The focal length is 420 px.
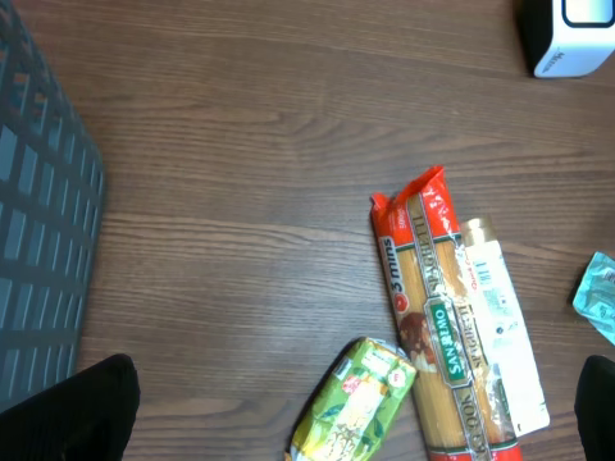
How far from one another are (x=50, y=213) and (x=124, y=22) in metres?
0.278

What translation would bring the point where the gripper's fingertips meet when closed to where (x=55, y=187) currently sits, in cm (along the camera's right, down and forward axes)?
(-17.1, -6.2, 19.2)

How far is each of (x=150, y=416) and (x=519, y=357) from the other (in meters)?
0.336

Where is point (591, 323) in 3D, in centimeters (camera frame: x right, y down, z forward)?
(30.6, 10.0, 41.8)

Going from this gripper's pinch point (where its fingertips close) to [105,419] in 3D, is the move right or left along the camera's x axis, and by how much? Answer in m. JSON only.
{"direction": "left", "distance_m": 0.050}

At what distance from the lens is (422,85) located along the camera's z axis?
1.543ft

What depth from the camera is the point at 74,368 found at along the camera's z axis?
361mm

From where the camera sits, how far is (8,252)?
0.231 metres

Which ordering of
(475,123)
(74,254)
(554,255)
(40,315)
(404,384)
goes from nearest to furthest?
(40,315) → (74,254) → (404,384) → (554,255) → (475,123)

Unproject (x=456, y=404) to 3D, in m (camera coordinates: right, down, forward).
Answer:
(0.128, 0.149, 0.345)

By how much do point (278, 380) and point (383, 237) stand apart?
166mm

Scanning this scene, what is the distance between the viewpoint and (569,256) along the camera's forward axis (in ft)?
1.423

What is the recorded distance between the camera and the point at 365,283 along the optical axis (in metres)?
0.411

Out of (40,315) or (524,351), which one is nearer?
(40,315)

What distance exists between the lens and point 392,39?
1.583ft

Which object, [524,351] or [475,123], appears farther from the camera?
[475,123]

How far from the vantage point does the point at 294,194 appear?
1.404ft

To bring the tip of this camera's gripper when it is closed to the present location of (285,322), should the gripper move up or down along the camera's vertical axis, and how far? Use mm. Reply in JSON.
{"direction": "down", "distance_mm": 53}

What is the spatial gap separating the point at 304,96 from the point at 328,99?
0.087 feet

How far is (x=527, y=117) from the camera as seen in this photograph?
47.2cm

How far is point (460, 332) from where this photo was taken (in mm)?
354

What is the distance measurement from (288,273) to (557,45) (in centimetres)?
38.8

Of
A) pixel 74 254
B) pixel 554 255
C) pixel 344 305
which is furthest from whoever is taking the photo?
pixel 554 255

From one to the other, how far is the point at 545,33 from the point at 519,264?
0.266m

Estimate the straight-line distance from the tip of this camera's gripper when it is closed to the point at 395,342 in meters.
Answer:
0.323

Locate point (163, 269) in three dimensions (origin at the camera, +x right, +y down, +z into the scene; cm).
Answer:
(-13.3, 3.6, 40.1)
